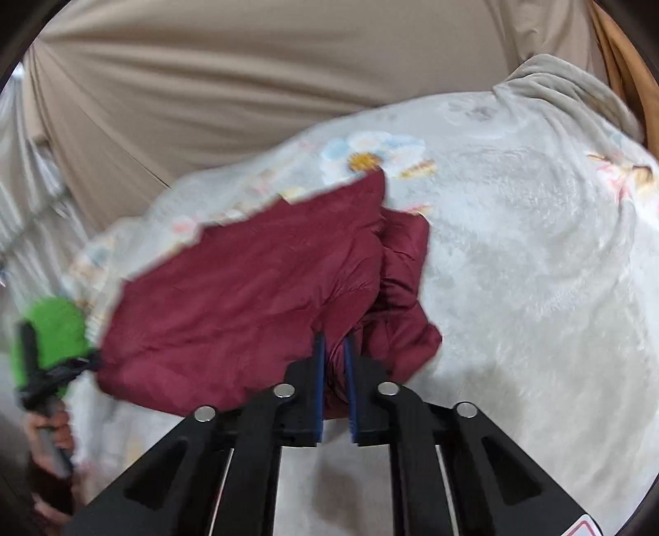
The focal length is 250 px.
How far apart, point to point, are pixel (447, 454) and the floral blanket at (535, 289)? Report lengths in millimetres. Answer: approximately 159 millimetres
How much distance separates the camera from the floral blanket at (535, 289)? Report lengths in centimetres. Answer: approximately 14.8 centimetres
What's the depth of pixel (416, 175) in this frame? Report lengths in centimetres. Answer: approximately 32.3 centimetres
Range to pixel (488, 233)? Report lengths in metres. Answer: approximately 0.206 metres
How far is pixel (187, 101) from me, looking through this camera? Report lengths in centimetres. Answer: approximately 45.1 centimetres
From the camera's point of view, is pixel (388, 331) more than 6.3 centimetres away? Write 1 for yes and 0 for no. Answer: 1
